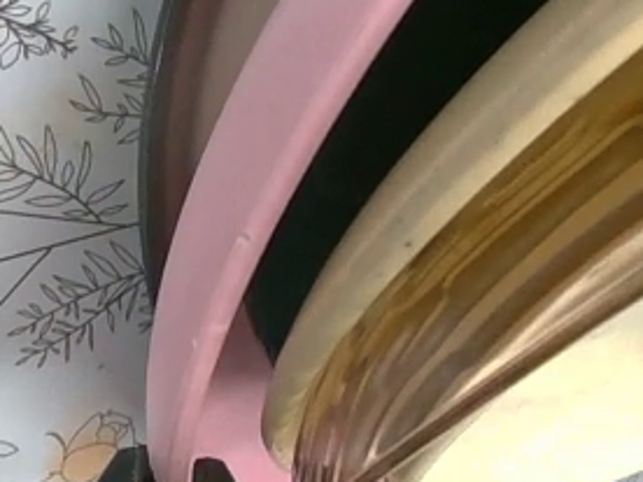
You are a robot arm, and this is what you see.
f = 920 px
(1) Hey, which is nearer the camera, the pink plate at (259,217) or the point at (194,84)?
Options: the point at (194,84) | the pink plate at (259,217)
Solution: the pink plate at (259,217)
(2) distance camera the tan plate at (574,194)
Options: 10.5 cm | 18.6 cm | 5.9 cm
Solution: 10.5 cm
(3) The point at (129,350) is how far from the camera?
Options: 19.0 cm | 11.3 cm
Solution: 19.0 cm
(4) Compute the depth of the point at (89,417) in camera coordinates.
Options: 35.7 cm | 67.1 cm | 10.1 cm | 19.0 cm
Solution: 19.0 cm
